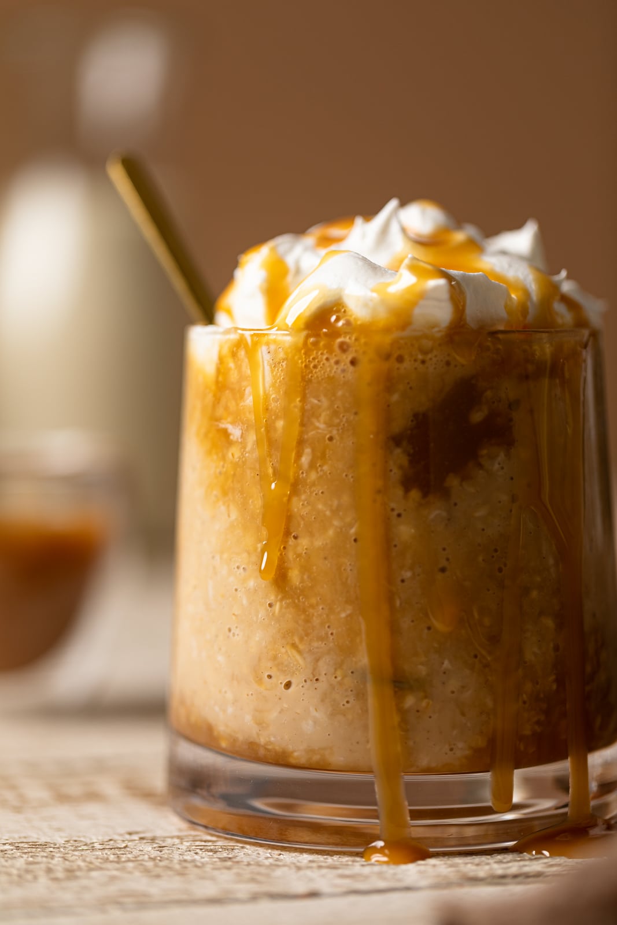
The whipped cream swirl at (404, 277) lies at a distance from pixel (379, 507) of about 4.2 cm.
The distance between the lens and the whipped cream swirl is 33.6 cm.
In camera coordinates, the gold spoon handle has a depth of 39.0 cm.
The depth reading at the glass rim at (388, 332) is 33.3 cm.
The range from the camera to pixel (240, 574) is 34.7 cm.
